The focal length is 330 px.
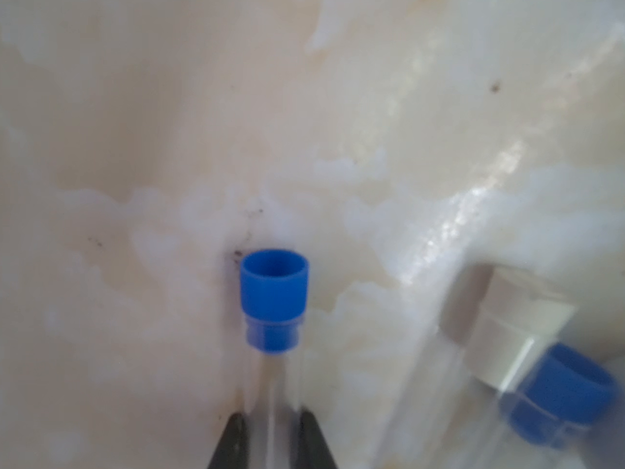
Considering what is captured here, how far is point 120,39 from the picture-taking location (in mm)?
63

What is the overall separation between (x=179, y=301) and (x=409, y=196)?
0.200 ft

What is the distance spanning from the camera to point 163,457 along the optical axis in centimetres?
9.7

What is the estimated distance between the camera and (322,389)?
0.293ft

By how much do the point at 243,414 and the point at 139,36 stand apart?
9.1 centimetres

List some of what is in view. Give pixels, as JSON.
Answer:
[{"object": "blue-capped test tube", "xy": [273, 298]}]

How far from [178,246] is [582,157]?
0.088 m

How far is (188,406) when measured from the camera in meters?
0.091

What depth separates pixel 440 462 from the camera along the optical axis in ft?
0.319

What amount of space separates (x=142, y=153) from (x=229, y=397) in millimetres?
66

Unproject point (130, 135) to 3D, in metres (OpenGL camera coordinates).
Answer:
(-0.041, 0.021, -0.069)

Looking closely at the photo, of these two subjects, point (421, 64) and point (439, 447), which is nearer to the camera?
point (421, 64)

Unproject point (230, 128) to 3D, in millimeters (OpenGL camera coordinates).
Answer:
(-18, 21, -69)

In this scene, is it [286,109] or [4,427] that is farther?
[4,427]

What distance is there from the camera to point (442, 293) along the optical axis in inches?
3.22

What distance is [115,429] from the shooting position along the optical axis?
9.3 cm

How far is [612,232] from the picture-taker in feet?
0.257
